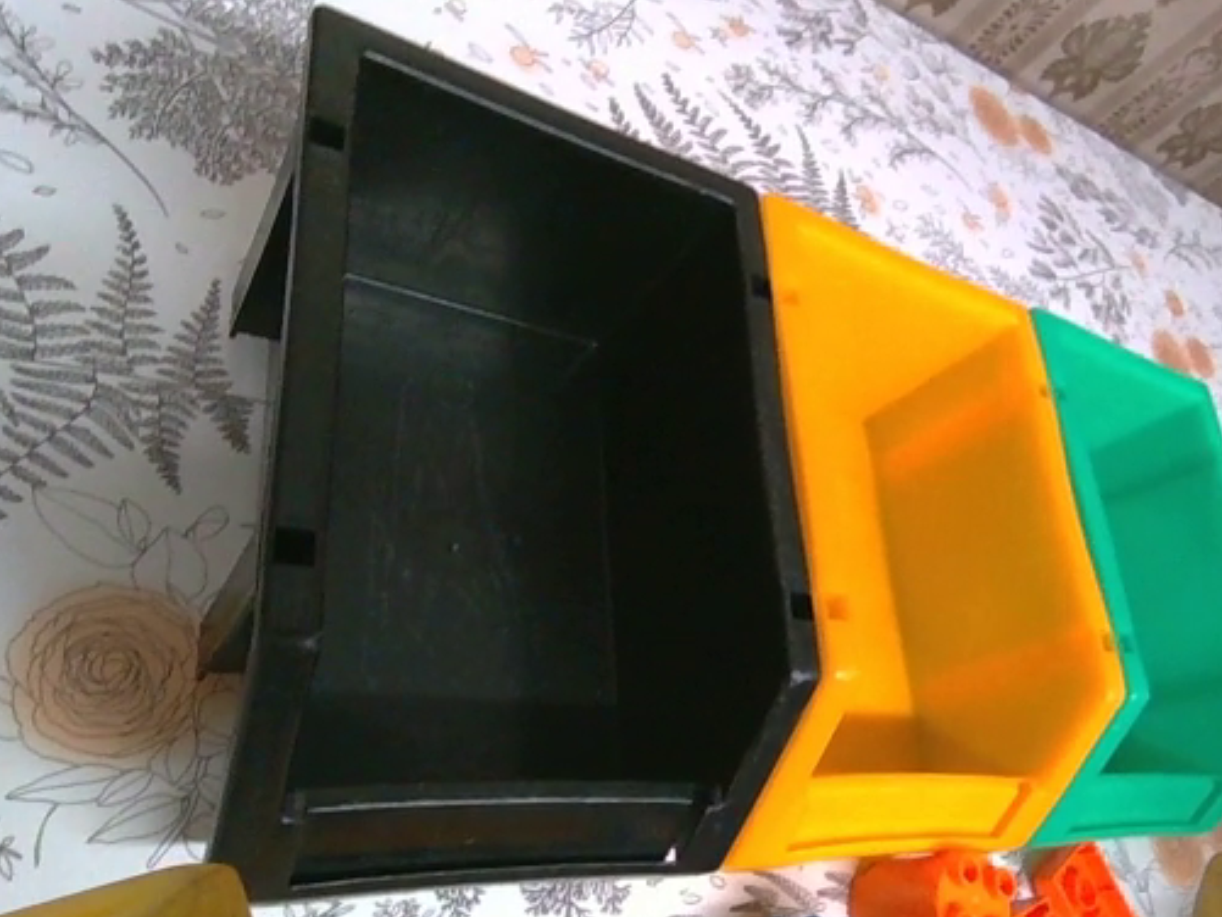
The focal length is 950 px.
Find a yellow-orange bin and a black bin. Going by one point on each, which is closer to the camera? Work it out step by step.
Yellow-orange bin: at (969, 688), depth ~ 32.2 cm
Black bin: at (535, 657), depth ~ 26.3 cm
Comparison: 26.3 < 32.2
Closer: black bin
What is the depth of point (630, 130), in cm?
36.3
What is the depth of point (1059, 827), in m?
0.313
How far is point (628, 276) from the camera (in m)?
0.281
